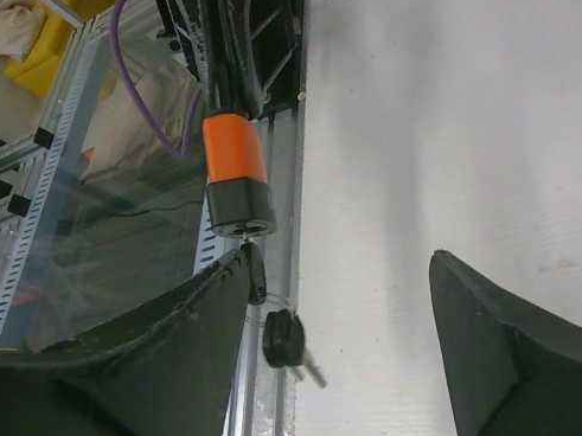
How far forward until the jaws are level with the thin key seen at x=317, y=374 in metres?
Around 0.039 meters to go.
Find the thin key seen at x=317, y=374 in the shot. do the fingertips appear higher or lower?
The fingertips are higher in the shot.
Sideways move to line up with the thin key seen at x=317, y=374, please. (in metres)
About 0.019 meters left, I think.
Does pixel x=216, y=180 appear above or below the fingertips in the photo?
Pixel x=216, y=180 appears above the fingertips in the photo.
